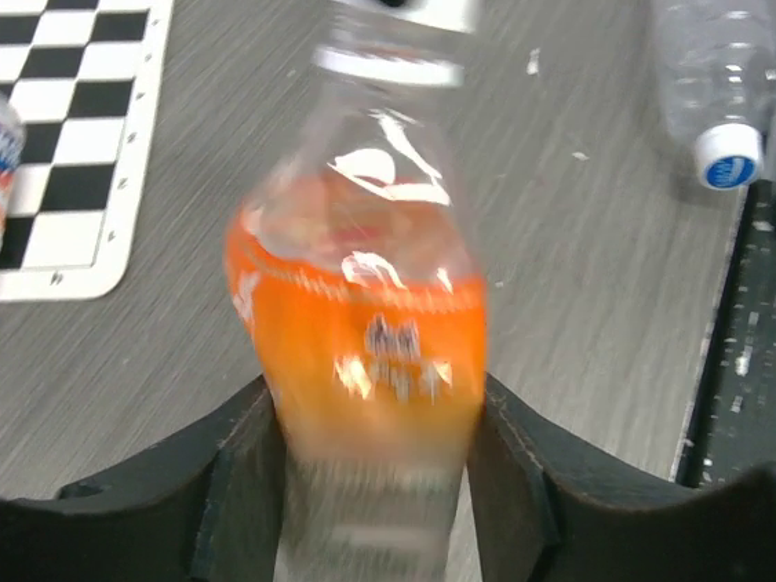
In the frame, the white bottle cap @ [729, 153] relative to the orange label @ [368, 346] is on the right.
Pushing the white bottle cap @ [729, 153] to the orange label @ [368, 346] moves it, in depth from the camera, closer
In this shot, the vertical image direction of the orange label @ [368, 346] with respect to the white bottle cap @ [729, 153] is down.
